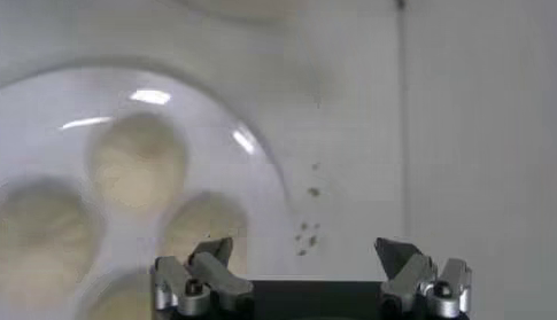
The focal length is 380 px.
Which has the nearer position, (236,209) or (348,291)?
(348,291)

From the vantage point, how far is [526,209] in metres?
0.408

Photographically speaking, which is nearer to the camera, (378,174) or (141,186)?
(141,186)

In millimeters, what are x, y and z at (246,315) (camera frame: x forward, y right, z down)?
(144, -12, 59)

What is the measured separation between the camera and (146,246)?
0.324m

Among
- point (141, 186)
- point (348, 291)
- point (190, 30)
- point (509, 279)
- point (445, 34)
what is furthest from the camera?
point (445, 34)

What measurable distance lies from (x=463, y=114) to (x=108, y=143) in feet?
1.319

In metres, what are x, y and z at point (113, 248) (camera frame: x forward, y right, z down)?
(0.315, -0.136, 0.073)

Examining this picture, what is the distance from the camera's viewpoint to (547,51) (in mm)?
415

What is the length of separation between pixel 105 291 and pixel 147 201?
79 millimetres

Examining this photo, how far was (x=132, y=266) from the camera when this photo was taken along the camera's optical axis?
1.048 ft

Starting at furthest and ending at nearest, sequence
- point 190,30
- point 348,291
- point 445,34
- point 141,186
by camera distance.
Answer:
point 445,34 > point 190,30 > point 141,186 > point 348,291

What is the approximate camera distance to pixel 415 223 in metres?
0.426

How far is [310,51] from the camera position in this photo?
1.314 ft

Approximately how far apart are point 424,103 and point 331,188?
0.163 m

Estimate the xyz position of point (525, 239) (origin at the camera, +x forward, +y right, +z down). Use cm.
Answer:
(40.4, 26.8, 8.6)

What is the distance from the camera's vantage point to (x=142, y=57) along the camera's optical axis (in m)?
0.338

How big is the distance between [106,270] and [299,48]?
0.275 meters

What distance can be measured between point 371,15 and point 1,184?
0.391m

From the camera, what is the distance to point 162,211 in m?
0.331

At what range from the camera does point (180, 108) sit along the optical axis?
34.3 cm

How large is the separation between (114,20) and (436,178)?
37.7 centimetres

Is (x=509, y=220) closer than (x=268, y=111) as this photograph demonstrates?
No
